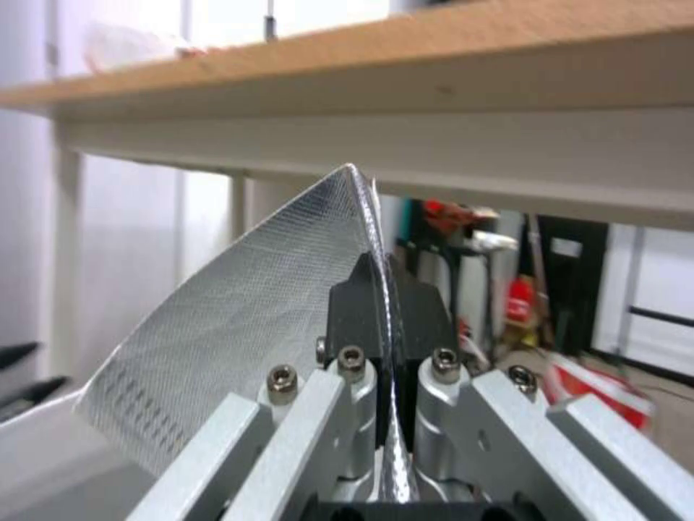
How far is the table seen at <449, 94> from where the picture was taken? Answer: Around 25 cm
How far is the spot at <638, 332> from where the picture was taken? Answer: Around 233 cm
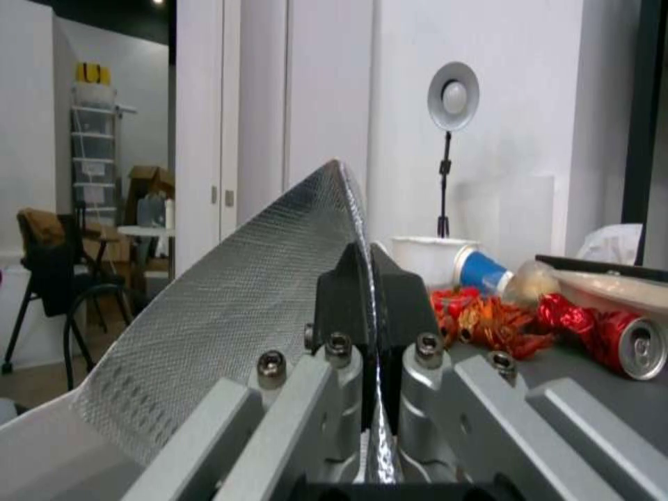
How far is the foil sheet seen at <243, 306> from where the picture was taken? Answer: Around 17 cm
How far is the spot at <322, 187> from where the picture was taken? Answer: Around 17 cm
